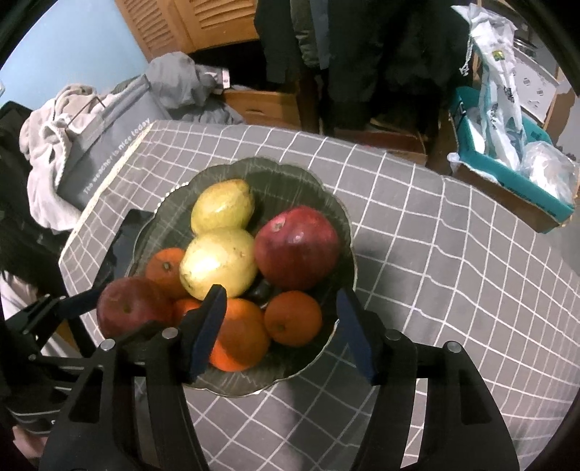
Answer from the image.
- Which is nearer in depth, the bowl or the dark red apple at <297, 249>? Tell me briefly.
- The dark red apple sits closer.
- Estimate the dark red apple at <297, 249>'s real width, not how big it looks in the image. Give it in metres. Tell me briefly.
- The dark red apple at <297, 249>: about 0.067 meters.
